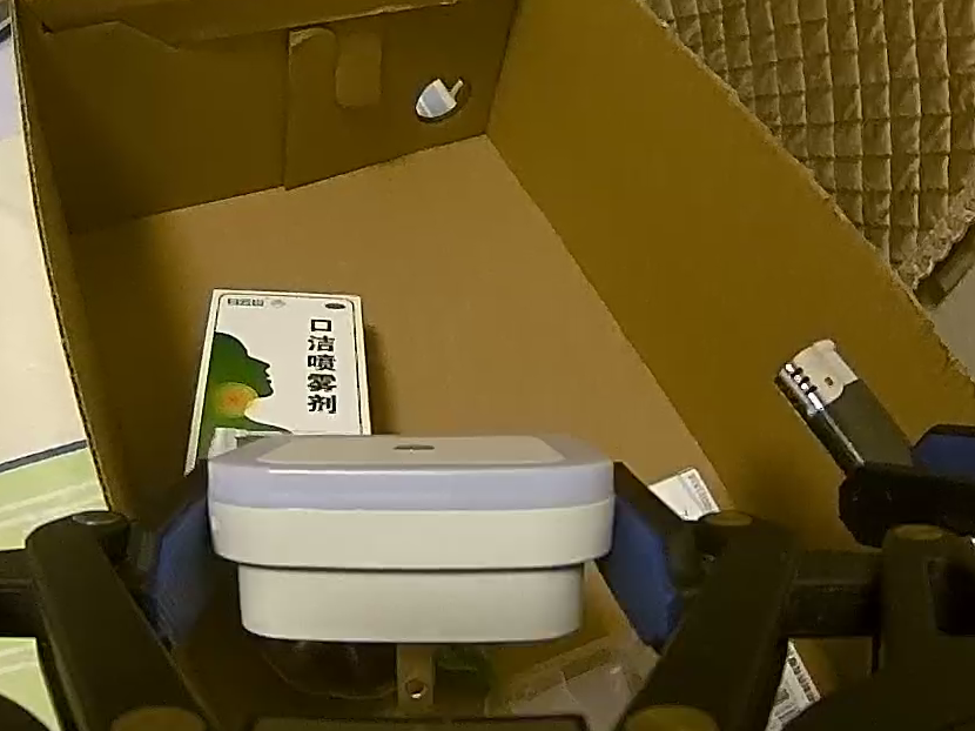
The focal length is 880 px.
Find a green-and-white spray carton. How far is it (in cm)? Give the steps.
Position in the image: (289, 370)
Edge pixels: (197, 379), (367, 366)
Size in pixels = √((367 − 197)² + (379 − 366)²) = 170 px
True size ≈ 5.6 cm
Distance from the camera = focal length × true size / size in pixels = 880 × 5.6 / 170 = 29.0 cm
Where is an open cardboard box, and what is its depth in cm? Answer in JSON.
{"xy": [697, 176], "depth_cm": 29.7}
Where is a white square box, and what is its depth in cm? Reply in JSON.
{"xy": [410, 520], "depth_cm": 11.8}
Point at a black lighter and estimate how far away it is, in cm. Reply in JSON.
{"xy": [833, 398], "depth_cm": 18.6}
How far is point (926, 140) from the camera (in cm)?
59.2
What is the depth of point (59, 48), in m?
0.286
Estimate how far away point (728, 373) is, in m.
0.309
